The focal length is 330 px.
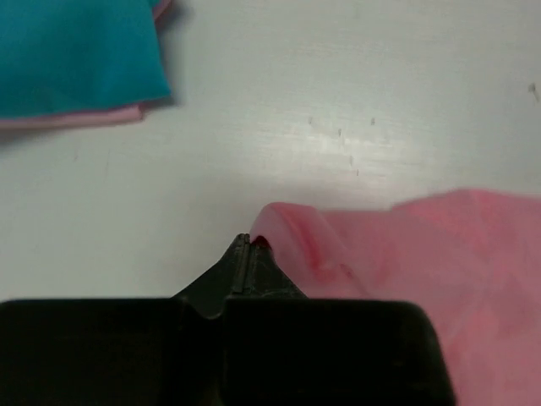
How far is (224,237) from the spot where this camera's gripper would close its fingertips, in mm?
72

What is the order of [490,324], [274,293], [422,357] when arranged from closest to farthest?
1. [422,357]
2. [274,293]
3. [490,324]

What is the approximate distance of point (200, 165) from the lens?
8.56 inches

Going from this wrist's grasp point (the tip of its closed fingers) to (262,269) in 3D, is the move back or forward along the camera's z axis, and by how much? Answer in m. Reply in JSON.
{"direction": "back", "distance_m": 0.048}

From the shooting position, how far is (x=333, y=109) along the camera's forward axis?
0.203 m

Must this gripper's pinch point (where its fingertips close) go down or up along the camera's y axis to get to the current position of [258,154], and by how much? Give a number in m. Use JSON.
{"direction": "up", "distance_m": 0.050}

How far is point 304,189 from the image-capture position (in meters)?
0.208

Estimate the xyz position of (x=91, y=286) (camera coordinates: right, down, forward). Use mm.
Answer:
(-123, 57, 235)

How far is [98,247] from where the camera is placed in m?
0.232

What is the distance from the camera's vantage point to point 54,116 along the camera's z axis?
8.33 inches

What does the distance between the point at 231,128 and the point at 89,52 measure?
8.8 cm

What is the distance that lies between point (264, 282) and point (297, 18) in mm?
177

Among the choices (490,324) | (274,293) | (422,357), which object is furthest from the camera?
(490,324)

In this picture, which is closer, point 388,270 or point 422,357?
point 422,357

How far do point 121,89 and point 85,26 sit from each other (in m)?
0.035

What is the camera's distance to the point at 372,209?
0.667 ft

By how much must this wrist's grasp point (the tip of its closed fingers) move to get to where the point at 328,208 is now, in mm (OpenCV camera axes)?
(45, -15, 58)

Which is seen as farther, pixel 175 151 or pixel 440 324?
pixel 175 151

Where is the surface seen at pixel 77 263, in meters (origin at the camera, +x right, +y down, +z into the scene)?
(-0.133, 0.041, 0.235)

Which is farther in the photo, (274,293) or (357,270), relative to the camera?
(357,270)

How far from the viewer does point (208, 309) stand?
69mm

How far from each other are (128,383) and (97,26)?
194mm

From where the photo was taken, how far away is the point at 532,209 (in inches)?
7.31

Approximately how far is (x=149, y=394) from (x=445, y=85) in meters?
0.218

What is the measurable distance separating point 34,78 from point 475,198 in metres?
0.255

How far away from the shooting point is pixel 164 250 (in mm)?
225

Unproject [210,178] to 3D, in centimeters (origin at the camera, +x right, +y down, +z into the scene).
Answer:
(-3.5, -1.8, 21.7)
